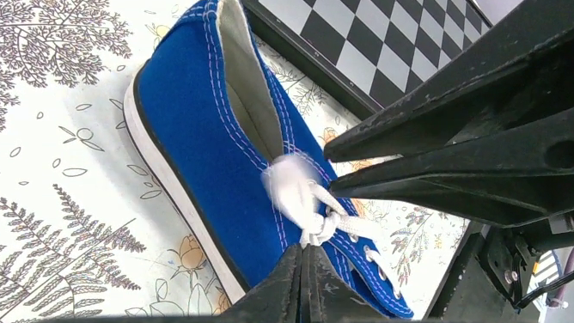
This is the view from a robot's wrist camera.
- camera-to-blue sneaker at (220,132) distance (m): 0.165
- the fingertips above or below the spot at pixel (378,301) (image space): above
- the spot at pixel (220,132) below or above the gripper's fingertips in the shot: above
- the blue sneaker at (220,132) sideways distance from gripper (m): 0.039 to the left
